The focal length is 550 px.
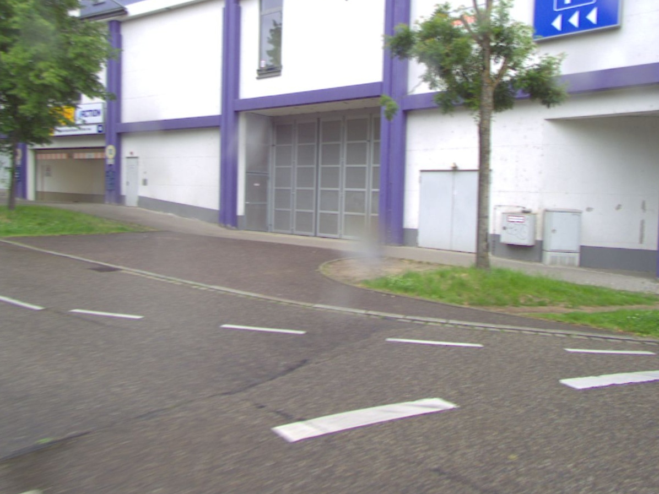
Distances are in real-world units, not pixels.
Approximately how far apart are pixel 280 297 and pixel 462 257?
620 centimetres

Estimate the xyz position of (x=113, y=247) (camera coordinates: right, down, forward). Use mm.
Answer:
(-5047, 3, 12504)

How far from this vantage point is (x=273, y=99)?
60.9 feet

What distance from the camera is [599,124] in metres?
13.4

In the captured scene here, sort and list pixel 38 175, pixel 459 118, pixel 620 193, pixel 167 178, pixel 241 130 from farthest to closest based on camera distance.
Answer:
pixel 38 175 > pixel 167 178 > pixel 241 130 > pixel 459 118 > pixel 620 193

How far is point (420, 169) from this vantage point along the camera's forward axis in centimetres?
1587

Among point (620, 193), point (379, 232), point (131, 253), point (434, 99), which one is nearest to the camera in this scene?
point (434, 99)

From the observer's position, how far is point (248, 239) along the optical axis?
49.9 feet

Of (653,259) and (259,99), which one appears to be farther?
(259,99)

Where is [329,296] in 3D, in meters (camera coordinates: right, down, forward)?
(-0.01, 0.74, 8.64)

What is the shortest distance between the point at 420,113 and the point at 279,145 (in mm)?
7528

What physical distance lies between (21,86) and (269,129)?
9.53 metres

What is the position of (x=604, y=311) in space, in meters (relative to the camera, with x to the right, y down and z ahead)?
(4.00, 0.89, 8.35)

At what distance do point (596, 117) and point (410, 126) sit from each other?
15.7 feet

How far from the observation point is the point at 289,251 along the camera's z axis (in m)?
12.9

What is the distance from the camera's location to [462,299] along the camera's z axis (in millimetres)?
9067

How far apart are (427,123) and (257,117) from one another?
7858 millimetres

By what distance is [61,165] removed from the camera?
29324mm

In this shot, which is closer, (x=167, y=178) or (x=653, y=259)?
(x=653, y=259)

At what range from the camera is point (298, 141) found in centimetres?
2092

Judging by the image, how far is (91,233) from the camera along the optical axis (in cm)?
1498

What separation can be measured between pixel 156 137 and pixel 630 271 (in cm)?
1792

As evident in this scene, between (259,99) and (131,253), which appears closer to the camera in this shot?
(131,253)
